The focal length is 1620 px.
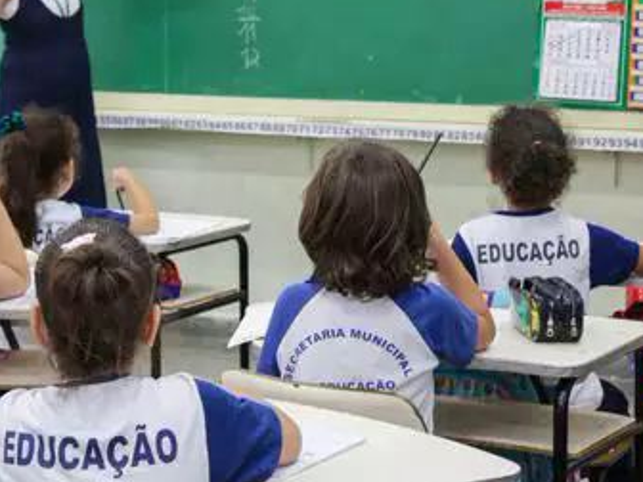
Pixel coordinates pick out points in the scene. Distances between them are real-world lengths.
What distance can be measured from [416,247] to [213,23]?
3233 millimetres

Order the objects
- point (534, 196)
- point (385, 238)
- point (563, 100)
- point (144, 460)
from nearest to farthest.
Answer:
point (144, 460)
point (385, 238)
point (534, 196)
point (563, 100)

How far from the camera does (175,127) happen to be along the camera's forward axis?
19.9 feet

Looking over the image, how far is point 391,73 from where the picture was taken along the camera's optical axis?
19.1 feet

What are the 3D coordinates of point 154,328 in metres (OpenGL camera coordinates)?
(-0.25, -0.13, -2.40)

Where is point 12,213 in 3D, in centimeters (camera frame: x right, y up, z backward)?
(-79, 7, -410)

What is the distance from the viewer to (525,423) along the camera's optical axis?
132 inches

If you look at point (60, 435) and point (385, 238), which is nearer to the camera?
point (60, 435)

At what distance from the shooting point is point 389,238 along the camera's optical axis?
2909 millimetres

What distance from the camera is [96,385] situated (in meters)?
2.31

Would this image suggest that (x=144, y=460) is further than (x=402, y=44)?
No

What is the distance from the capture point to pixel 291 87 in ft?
19.5

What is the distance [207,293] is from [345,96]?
165 centimetres

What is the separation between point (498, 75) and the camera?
568 centimetres

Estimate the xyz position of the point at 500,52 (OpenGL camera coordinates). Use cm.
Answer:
(62, 66, -566)

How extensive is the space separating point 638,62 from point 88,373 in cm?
353

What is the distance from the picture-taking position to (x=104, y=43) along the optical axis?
6.19 meters

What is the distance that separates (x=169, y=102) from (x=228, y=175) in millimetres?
359

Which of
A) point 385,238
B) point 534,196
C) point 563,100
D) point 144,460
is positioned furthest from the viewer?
point 563,100

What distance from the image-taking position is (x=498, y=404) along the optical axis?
3472 mm

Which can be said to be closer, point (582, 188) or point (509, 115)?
point (509, 115)

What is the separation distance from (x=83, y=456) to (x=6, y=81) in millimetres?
3490

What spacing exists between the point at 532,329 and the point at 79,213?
4.69ft
